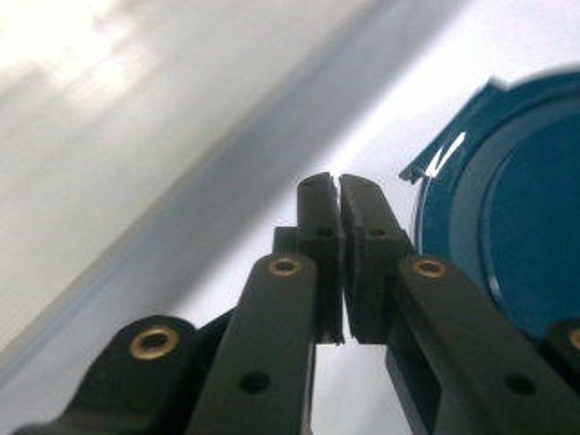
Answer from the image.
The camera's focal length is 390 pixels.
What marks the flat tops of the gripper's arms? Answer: Brass-coloured rings and dark holes
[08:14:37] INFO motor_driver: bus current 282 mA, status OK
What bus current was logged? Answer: 282 mA
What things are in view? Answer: A black gripper, a round blue object, a pale surface
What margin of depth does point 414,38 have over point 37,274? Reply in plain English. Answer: From the viewpoint, point 414,38 is farther than point 37,274 by approximately 2.0 in.
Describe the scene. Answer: A black two-fingered gripper reaches in from the bottom, with its fingers nearly closed. To the right is a round, dark blue object with a raised rim and a small tab, partly cut off by the edge. The background is pale, with a light panel at the upper left catching a bright glare.
